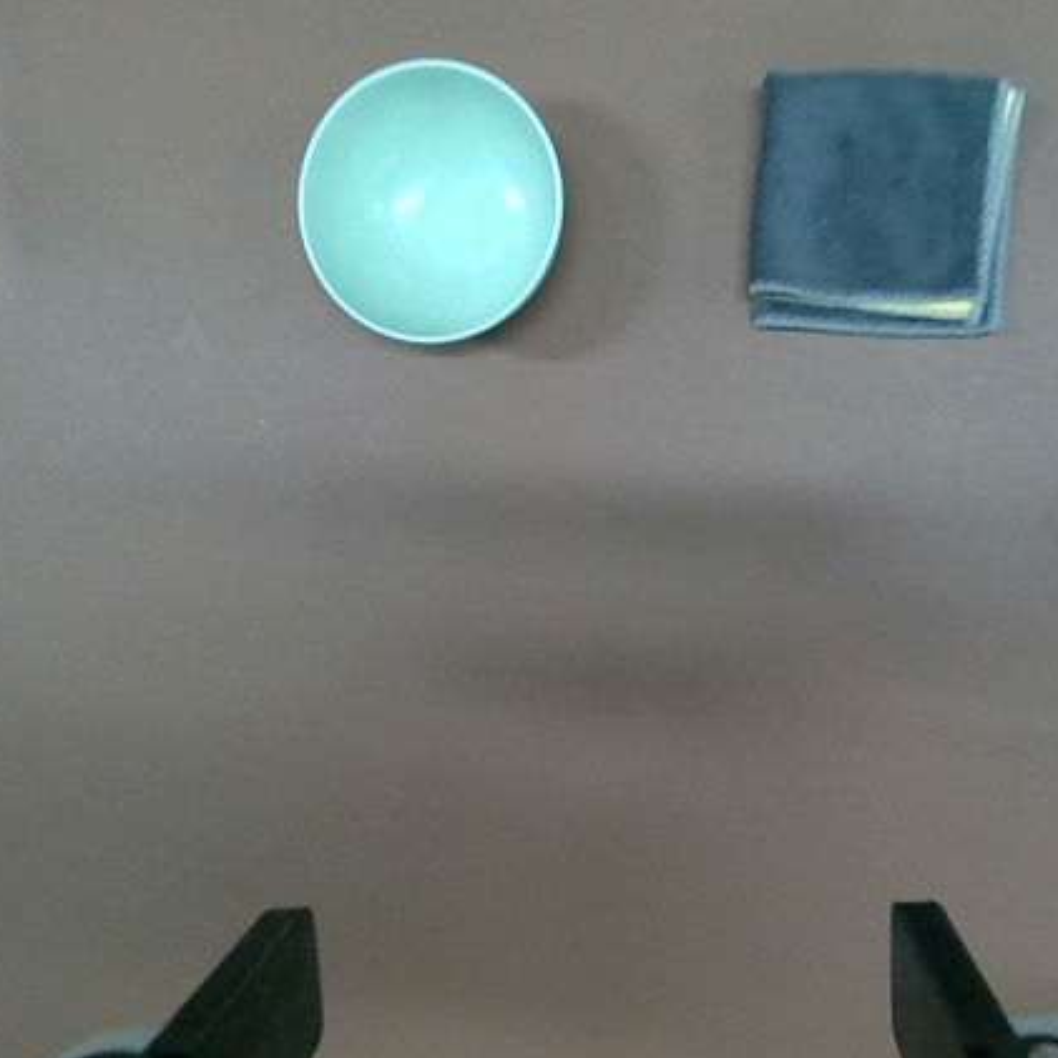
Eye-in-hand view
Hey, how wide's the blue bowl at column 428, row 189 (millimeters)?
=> 132 mm
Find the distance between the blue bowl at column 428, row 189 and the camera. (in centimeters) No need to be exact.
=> 51 cm
